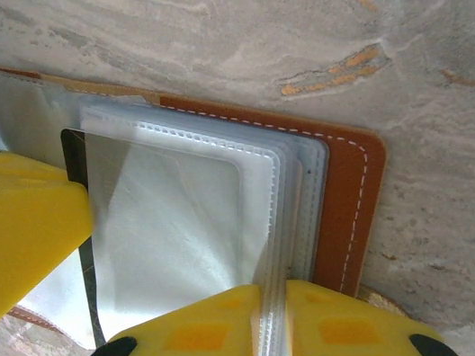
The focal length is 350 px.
In the wrist camera view, aligning the jaws with the leather cover at x=356, y=160 takes a move of 19 millimeters right and 39 millimeters up.
